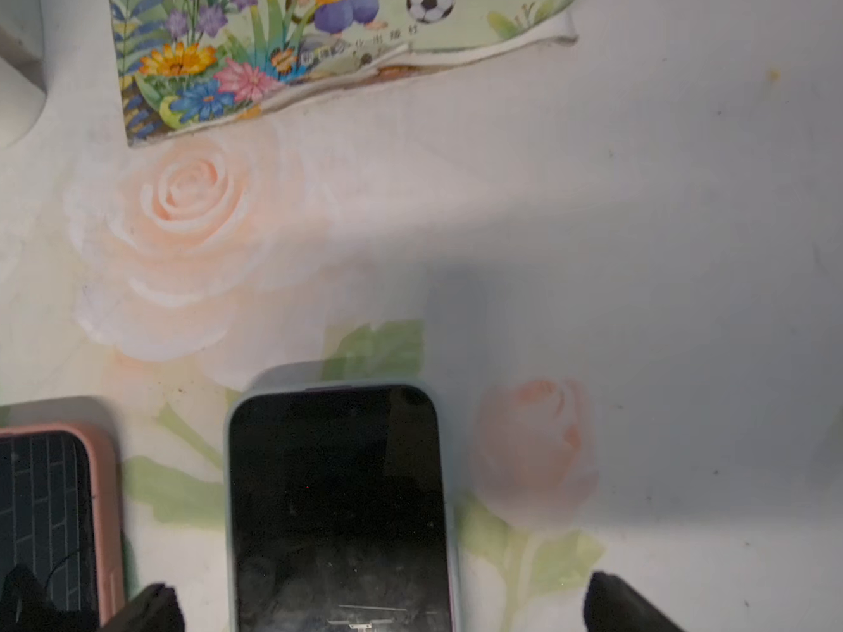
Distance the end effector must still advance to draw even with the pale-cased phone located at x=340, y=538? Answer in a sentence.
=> For the fingertips to be even with the pale-cased phone located at x=340, y=538, the arm must advance 3.9 centimetres.
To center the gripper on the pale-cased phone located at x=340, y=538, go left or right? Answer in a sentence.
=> For alignment with the pale-cased phone located at x=340, y=538, the direction of travel is left.
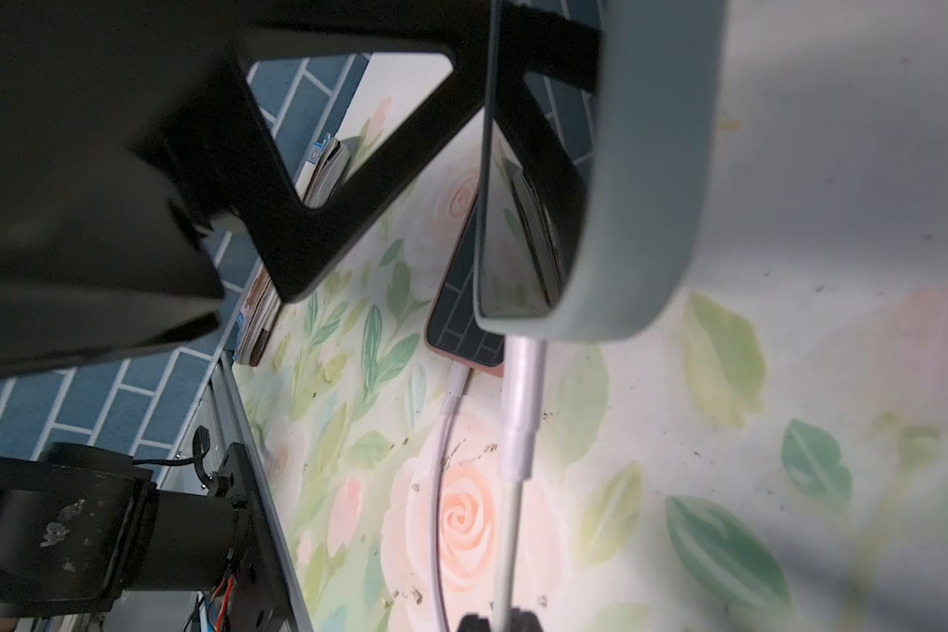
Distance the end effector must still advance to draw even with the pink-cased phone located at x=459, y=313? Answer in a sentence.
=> For the fingertips to be even with the pink-cased phone located at x=459, y=313, the arm must advance 14.7 centimetres.
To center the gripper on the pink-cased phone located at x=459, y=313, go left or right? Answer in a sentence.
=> For alignment with the pink-cased phone located at x=459, y=313, the direction of travel is left.
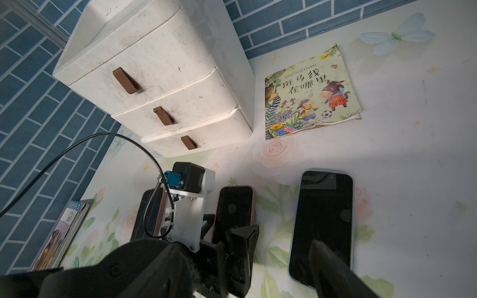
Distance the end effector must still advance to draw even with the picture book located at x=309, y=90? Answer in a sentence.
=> For the fingertips to be even with the picture book located at x=309, y=90, the arm must advance 31.9 centimetres.
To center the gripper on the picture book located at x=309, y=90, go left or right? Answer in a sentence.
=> For alignment with the picture book located at x=309, y=90, the direction of travel is right.
